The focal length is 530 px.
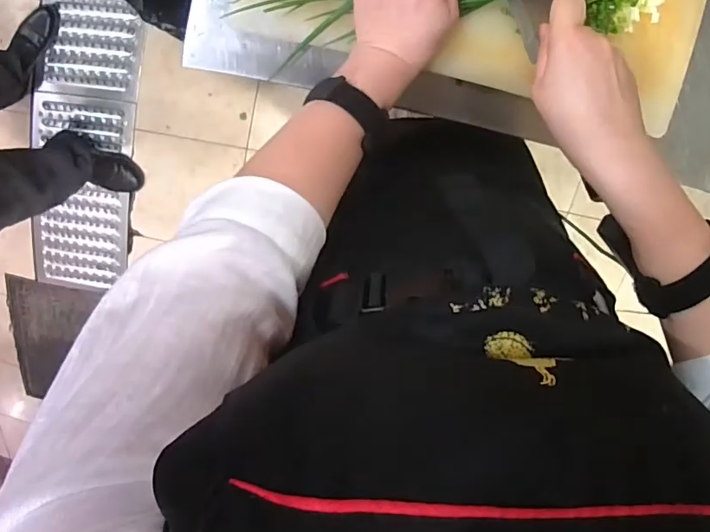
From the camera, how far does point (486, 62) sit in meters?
0.43

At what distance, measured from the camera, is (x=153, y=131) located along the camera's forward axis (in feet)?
4.00

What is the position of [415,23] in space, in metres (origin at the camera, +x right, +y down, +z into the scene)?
(0.045, -0.184, 0.371)

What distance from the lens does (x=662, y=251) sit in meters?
0.29

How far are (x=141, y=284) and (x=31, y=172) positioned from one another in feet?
2.88

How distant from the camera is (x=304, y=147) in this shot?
0.35 m

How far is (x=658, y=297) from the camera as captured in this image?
312mm

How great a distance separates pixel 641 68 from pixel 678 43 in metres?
0.05

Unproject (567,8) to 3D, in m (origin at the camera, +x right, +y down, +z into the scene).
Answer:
(0.137, -0.165, 0.293)

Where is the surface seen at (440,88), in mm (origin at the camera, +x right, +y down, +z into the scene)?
(76, -159, 454)

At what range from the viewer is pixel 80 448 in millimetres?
176

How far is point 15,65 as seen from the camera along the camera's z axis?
0.93 metres

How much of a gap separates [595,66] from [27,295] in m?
1.60

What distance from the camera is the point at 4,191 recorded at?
2.719 feet

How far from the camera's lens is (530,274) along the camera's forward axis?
326 mm
